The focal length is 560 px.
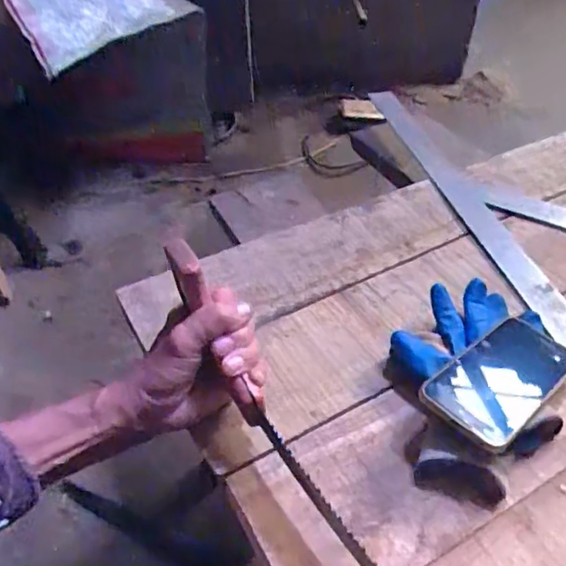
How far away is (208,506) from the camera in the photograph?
3.098ft

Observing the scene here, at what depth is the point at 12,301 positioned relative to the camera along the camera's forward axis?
1270 millimetres

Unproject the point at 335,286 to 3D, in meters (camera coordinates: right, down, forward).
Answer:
(0.056, 0.003, 0.592)

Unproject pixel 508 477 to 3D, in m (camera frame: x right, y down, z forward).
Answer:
(0.176, 0.151, 0.421)

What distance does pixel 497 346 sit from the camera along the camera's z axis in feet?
1.569

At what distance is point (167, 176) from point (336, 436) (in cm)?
121.0

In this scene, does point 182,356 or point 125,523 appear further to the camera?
point 125,523

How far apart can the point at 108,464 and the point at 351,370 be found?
2.015 ft

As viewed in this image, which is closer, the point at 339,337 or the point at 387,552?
the point at 387,552

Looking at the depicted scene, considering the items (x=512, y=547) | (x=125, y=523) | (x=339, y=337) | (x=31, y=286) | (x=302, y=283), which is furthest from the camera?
(x=31, y=286)

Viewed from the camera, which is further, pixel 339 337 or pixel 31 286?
pixel 31 286

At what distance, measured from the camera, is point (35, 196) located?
4.286 feet

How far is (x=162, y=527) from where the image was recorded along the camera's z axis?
93.9cm

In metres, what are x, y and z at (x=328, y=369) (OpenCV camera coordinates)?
(0.042, 0.079, 0.504)

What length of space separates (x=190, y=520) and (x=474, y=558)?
2.183 ft

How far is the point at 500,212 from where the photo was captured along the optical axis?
0.666 m

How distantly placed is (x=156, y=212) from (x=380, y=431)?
1007mm

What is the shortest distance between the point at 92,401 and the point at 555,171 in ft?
2.091

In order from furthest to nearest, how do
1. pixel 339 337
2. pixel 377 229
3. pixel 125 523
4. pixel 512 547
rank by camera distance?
pixel 125 523 > pixel 377 229 > pixel 339 337 > pixel 512 547

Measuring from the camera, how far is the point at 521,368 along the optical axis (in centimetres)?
45.8

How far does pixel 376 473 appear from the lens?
43.2cm

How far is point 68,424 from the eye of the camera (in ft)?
1.410

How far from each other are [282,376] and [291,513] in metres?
0.124
